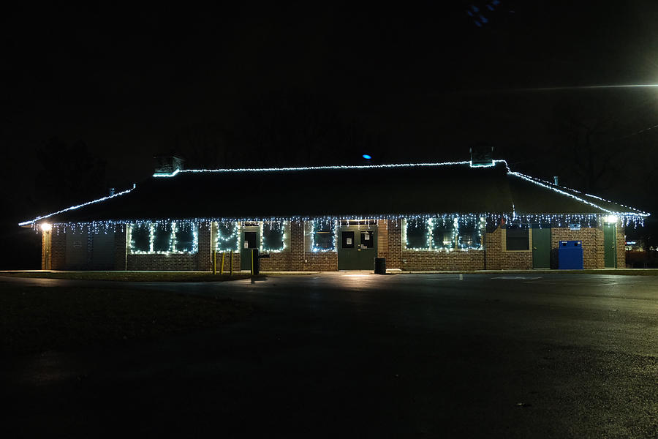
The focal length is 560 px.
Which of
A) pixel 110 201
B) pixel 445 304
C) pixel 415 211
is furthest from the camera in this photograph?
pixel 110 201

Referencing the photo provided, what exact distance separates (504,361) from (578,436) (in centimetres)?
241

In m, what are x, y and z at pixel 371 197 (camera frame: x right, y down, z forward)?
(2.06, -1.05, 27.61)

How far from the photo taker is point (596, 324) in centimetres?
925

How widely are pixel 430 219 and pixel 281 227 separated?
23.7 feet

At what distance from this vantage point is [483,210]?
25.3m

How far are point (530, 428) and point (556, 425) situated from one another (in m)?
0.22

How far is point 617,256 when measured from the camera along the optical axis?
26.7 m

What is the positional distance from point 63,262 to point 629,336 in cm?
2811

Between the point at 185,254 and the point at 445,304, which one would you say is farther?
the point at 185,254

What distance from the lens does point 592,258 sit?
26.3 metres

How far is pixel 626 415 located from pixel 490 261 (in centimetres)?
2244

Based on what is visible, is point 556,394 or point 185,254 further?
point 185,254

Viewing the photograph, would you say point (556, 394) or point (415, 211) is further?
point (415, 211)

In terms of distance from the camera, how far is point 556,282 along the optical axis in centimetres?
1809

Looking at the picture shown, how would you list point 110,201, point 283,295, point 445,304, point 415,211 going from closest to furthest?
point 445,304
point 283,295
point 415,211
point 110,201

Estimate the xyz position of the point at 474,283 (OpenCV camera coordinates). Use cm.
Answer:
(473, 207, 1830)

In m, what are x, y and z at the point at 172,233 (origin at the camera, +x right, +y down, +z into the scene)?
(-7.92, 0.69, 28.67)

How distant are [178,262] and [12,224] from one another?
20.9 metres

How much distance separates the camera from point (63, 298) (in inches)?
501

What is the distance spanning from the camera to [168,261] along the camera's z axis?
2872 cm

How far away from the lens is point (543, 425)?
4426mm

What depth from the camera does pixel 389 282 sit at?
19.3 m
